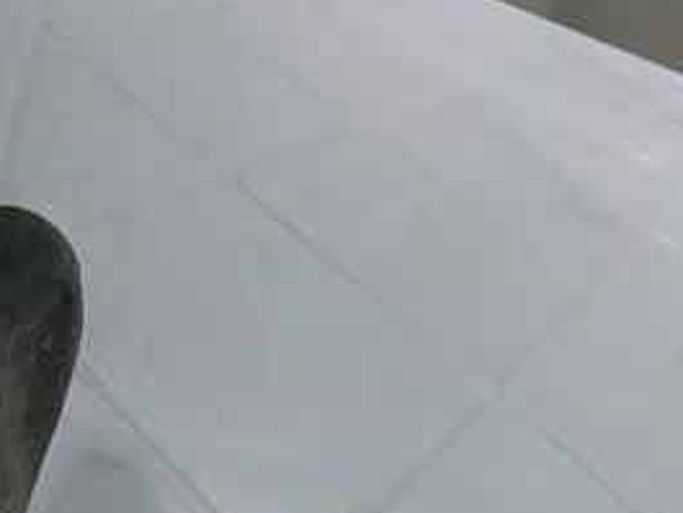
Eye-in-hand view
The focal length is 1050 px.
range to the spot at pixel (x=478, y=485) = 26 cm
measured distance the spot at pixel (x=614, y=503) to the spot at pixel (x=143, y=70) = 23 cm
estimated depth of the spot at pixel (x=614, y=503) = 28 cm
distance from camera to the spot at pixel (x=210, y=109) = 39 cm
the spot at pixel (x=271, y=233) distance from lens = 33 cm
